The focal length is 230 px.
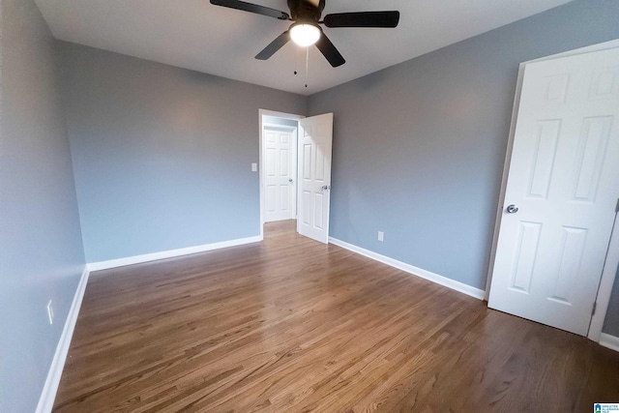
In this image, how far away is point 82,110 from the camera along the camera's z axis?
2572 millimetres

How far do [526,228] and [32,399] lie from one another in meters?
3.38

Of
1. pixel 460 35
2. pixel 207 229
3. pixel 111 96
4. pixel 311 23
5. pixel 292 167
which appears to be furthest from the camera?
pixel 292 167

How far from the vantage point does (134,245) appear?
3014mm

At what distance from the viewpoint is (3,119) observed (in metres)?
1.12

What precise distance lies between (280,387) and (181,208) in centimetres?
271

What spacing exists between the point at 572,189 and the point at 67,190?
4.35 meters

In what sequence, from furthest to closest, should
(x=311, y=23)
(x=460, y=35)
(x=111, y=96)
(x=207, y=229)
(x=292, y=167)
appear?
(x=292, y=167) → (x=207, y=229) → (x=111, y=96) → (x=460, y=35) → (x=311, y=23)

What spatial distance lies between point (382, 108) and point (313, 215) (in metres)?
2.03

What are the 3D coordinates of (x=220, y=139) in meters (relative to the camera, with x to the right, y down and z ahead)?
(-1.32, -0.98, 3.45)

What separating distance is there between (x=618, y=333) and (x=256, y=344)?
2.61 meters

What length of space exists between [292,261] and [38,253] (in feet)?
7.63

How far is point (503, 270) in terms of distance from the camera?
213cm

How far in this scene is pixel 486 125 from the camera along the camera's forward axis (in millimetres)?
2217

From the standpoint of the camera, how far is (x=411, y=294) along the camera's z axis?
2.43m

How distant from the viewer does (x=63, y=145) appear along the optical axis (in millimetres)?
2266

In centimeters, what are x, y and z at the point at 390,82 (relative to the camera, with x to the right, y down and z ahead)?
(101, -156, 294)

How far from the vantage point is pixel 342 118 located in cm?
363

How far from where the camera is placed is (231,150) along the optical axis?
11.7 feet

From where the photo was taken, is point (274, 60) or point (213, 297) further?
point (274, 60)

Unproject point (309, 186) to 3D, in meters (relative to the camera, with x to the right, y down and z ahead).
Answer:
(-0.01, -0.37, 4.23)

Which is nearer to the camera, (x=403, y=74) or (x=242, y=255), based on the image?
(x=403, y=74)

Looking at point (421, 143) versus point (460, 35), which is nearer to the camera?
point (460, 35)
